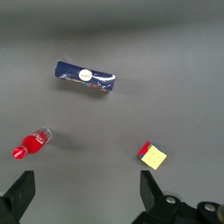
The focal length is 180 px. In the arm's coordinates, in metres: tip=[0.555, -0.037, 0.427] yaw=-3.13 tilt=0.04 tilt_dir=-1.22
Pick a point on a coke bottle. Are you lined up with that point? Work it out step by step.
Coke bottle: pixel (32, 143)
Spot straight below the gripper: (96, 116)
Offset right in the image ≈ -0.168 m
Offset up in the image ≈ -0.056 m
Image right, in the arm's axes = (cos(yaw), sin(yaw)) = (cos(-3.13), sin(-3.13)) = (-1.000, -0.012)
Image up, in the arm's axes = (-sin(yaw), cos(yaw)) = (0.012, -1.000)
Move = offset right × image right + offset up × image up = -0.168 × (-1.000, -0.012) + (-0.056) × (0.012, -1.000) = (0.167, 0.058) m
Goal = tip + move = (0.555, -0.037) + (0.167, 0.058) = (0.722, 0.021) m
Distance to move = √(0.167² + 0.058²) = 0.177 m
Lined up (within 0.02 m)? 0.177 ≥ 0.02, so no
